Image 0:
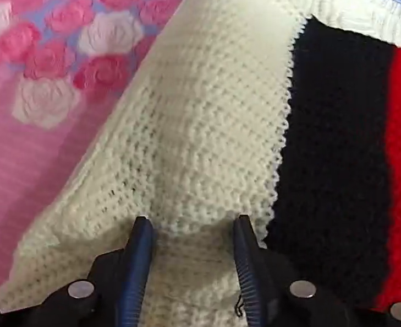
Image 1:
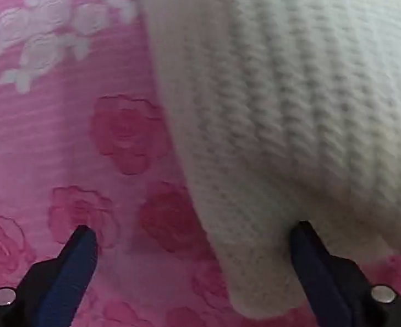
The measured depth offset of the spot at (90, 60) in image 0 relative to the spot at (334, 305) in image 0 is 10.2 cm.
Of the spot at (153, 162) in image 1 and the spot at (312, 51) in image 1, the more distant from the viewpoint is the spot at (153, 162) in image 1.
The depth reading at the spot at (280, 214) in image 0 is 12.2 cm.
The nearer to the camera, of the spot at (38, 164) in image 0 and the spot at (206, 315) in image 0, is the spot at (206, 315) in image 0.
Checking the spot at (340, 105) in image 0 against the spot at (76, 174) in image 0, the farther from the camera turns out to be the spot at (340, 105) in image 0.
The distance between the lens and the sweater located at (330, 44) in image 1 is 8.9 cm.
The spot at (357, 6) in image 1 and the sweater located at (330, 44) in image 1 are 2.3 cm apart.
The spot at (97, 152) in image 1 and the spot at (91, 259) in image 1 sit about 5.6 cm from each other.
